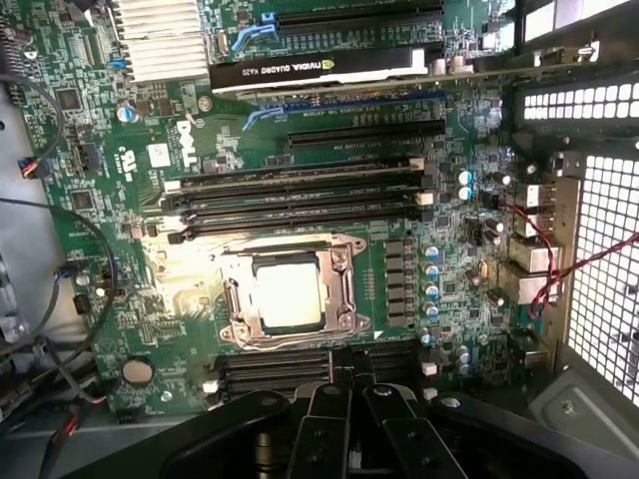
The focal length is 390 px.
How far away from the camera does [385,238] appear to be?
0.251m

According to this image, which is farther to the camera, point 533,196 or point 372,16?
point 533,196

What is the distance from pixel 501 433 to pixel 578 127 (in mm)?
150

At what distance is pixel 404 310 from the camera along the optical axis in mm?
264

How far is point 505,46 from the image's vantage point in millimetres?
219

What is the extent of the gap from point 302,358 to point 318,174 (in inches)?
5.21

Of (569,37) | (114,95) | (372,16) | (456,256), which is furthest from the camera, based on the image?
(456,256)

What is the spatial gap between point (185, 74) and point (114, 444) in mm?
248

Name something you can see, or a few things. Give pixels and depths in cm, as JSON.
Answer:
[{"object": "shiny silver square chip", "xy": [290, 293], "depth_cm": 25.4}]

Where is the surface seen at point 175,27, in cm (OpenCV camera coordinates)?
(-7.7, -11.5, 20.7)

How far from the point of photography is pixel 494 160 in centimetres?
23.6

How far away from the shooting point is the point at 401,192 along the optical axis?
0.239 meters

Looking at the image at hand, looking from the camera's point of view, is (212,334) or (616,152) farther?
(212,334)

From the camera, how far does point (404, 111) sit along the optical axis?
0.749 feet

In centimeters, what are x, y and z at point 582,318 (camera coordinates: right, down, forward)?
(14.7, 4.2, 21.6)

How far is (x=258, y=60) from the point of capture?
0.157 metres

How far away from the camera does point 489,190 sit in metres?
0.243

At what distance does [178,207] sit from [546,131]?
0.682ft
